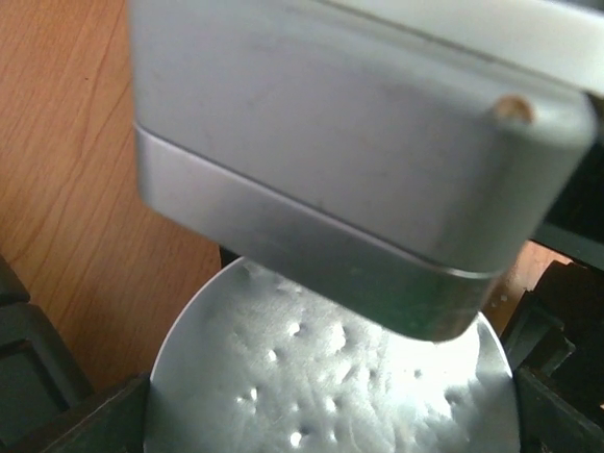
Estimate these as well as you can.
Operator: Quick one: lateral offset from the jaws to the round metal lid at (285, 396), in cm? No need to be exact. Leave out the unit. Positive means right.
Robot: -1
